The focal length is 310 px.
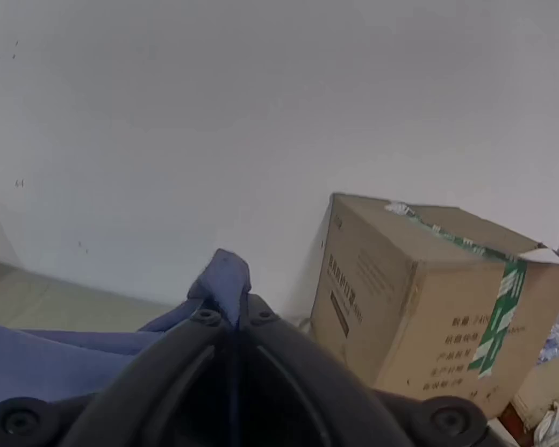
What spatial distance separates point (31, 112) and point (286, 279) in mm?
1209

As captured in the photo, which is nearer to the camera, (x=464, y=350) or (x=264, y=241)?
(x=464, y=350)

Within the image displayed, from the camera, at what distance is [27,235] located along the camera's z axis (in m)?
1.00

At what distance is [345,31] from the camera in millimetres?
911

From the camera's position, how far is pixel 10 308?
77.0 cm

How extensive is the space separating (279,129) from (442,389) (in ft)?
2.93

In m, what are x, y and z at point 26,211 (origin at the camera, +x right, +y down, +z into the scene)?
(-1.044, -0.006, 0.978)

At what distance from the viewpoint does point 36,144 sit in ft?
2.99

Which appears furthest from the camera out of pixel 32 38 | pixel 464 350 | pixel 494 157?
pixel 494 157

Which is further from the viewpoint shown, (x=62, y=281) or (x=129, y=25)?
(x=62, y=281)

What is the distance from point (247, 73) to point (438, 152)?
77.2 cm

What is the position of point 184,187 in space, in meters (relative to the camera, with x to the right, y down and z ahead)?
(-0.330, -0.120, 1.017)

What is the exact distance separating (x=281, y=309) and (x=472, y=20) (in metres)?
1.41

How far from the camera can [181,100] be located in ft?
3.06

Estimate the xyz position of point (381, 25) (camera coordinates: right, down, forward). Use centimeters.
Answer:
(39.7, -68.8, 91.2)

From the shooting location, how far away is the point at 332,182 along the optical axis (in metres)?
1.06

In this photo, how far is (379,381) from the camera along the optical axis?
1.843ft

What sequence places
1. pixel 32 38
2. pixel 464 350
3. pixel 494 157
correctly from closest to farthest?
pixel 464 350 < pixel 32 38 < pixel 494 157

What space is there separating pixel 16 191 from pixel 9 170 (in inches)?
3.95

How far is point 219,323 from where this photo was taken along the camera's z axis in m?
0.09

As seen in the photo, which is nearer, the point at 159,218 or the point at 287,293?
the point at 159,218

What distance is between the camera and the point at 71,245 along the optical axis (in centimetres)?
103.4

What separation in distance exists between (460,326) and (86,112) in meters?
1.28
